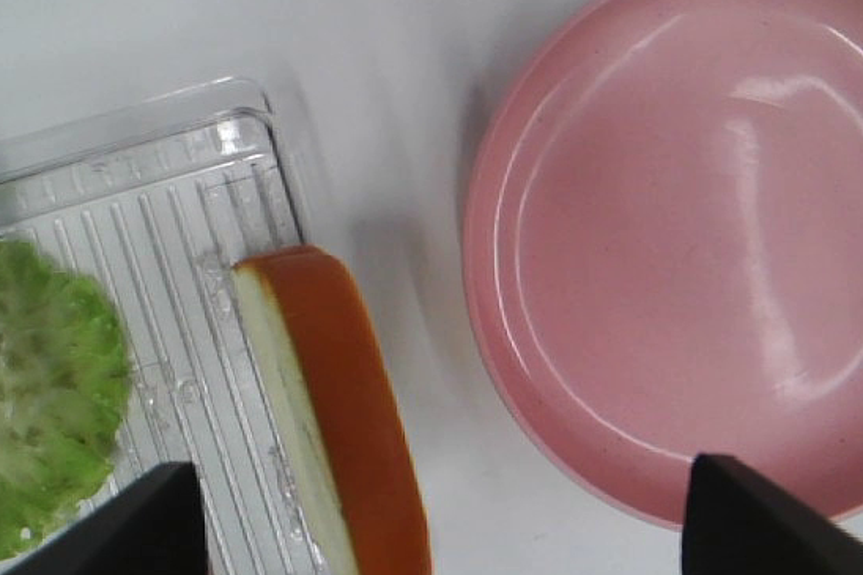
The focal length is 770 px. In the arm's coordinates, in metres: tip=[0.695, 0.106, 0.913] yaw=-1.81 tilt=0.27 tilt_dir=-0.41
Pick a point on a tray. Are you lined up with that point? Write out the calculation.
Tray: at (148, 197)
Going straight down, the gripper lands at: (409, 342)
Error right in the picture ≈ -0.101 m
Error up in the picture ≈ 0.055 m
Picture right, in the arm's axes = (cos(yaw), sin(yaw)) = (cos(-1.81), sin(-1.81)) = (-0.237, -0.972)
Picture up, in the arm's axes = (-sin(yaw), cos(yaw)) = (0.972, -0.237)
Move = error right * picture right + error up * picture up = -0.101 * (-0.237, -0.972) + 0.055 * (0.972, -0.237) = (0.077, 0.085) m
Target = tip + move = (0.695, 0.106) + (0.077, 0.085) = (0.772, 0.191) m
Length of the move = sqrt(0.077^2 + 0.085^2) = 0.115 m
Lined up (within 0.02 m)? 0.115 >= 0.02, so no
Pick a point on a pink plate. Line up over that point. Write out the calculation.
Pink plate: at (707, 213)
Going straight down, the gripper lands at: (409, 342)
Error right in the picture ≈ 0.115 m
Error up in the picture ≈ 0.054 m
Picture right, in the arm's axes = (cos(yaw), sin(yaw)) = (cos(-1.81), sin(-1.81)) = (-0.237, -0.972)
Picture up, in the arm's axes = (-sin(yaw), cos(yaw)) = (0.972, -0.237)
Move = error right * picture right + error up * picture up = 0.115 * (-0.237, -0.972) + 0.054 * (0.972, -0.237) = (0.025, -0.125) m
Target = tip + move = (0.695, 0.106) + (0.025, -0.125) = (0.720, -0.019) m
Length of the move = sqrt(0.025^2 + (-0.125)^2) = 0.127 m
Lined up before the move (within 0.02 m)? 0.127 >= 0.02, so no
